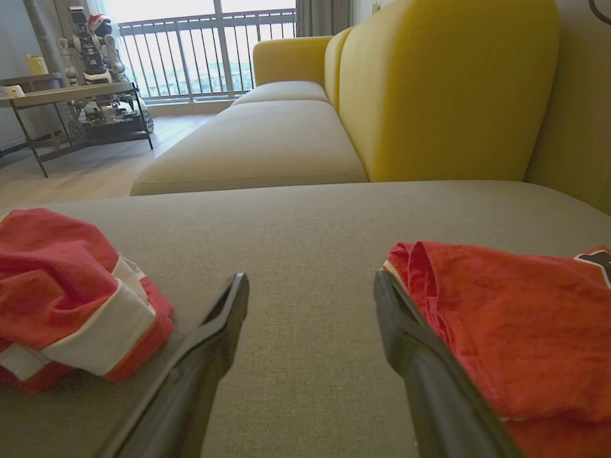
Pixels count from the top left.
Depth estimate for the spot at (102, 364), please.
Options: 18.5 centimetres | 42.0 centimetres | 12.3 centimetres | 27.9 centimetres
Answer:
18.5 centimetres
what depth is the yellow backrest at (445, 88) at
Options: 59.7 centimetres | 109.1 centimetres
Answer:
59.7 centimetres
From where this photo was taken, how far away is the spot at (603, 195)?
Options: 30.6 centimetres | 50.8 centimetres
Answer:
50.8 centimetres
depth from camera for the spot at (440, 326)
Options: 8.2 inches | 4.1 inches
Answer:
8.2 inches
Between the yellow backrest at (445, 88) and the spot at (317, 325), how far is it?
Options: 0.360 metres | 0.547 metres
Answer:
0.547 metres
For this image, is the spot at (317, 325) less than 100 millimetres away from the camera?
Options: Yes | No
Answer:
No
